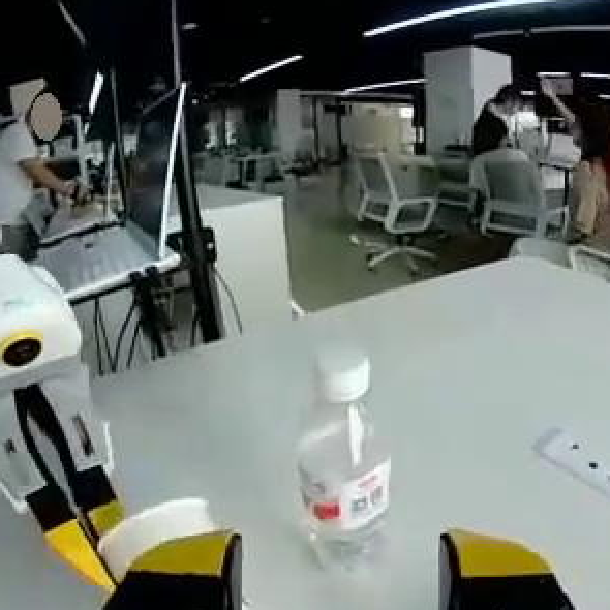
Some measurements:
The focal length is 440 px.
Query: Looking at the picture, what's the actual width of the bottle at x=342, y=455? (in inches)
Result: Approximately 2.2 inches
